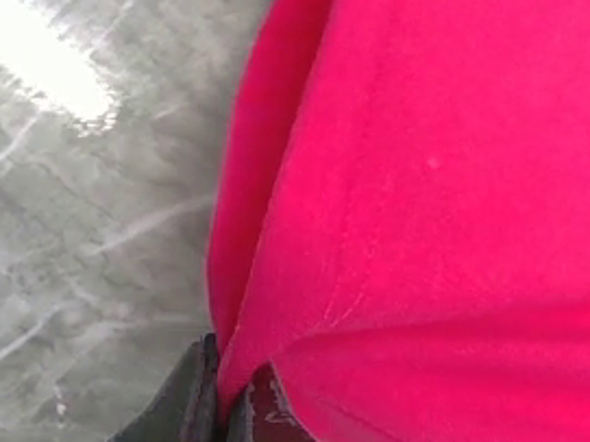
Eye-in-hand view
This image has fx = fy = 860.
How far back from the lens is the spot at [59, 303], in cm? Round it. 23 centimetres.
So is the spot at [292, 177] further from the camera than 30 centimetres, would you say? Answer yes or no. No.
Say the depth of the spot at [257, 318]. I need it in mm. 186 millimetres.
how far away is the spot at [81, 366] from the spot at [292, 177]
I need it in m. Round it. 0.08 metres.
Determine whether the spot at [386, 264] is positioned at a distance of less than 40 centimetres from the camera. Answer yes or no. Yes.
